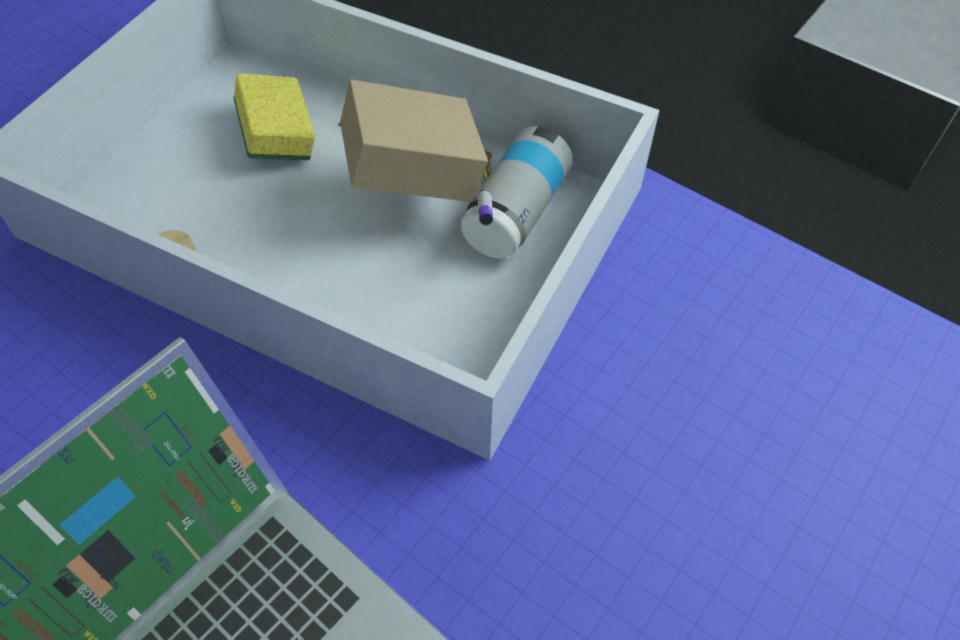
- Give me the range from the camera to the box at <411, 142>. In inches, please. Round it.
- The box at <411, 142> appears at a camera distance of 34 inches.
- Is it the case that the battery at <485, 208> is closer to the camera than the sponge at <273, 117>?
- yes
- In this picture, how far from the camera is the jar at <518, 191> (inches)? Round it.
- From the viewpoint of this photo, the jar at <518, 191> is 36 inches away.
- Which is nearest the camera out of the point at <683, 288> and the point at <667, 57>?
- Out of the point at <683, 288> and the point at <667, 57>, closest to the camera is the point at <683, 288>.
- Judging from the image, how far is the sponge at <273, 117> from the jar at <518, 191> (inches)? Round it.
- The sponge at <273, 117> and the jar at <518, 191> sit about 12 inches from each other.
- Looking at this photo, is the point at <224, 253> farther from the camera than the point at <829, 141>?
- no
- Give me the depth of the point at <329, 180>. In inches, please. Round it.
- Relative to the camera, the point at <329, 180> sits at a depth of 40 inches.
